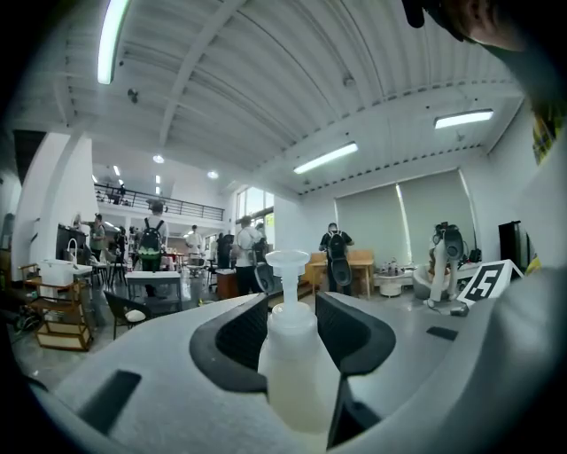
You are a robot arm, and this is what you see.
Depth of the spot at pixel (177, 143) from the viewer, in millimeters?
1713

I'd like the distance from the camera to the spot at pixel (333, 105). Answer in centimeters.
140.8

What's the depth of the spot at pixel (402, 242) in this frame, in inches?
106.0

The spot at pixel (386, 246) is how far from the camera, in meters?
2.936

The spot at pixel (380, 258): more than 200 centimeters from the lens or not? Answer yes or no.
Yes

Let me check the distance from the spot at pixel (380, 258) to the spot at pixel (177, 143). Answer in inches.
197.4

